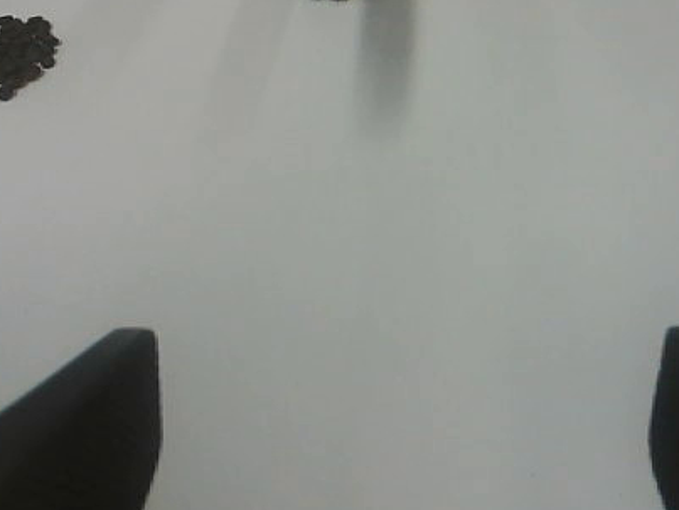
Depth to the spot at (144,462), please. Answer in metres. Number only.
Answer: 0.116
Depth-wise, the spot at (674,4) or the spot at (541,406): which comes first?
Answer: spot at (541,406)
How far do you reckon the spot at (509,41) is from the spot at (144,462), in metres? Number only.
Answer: 0.415
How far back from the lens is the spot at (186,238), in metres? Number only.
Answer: 0.429
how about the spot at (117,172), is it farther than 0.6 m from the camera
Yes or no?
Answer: No.
